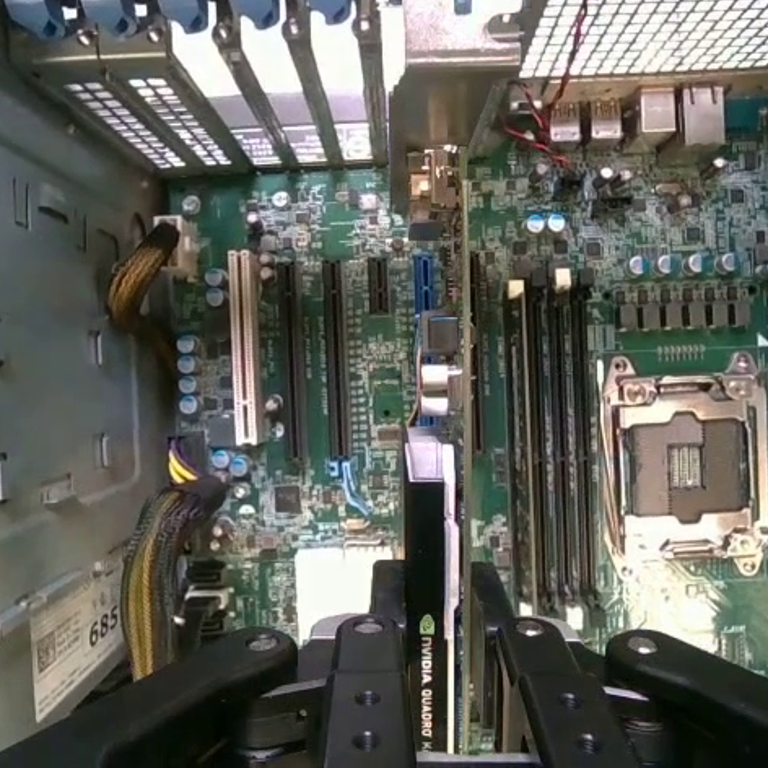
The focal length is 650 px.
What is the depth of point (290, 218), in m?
0.291
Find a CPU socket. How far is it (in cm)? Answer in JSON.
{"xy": [687, 492], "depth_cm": 28.9}
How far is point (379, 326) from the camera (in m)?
0.291
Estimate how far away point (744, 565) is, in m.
0.292
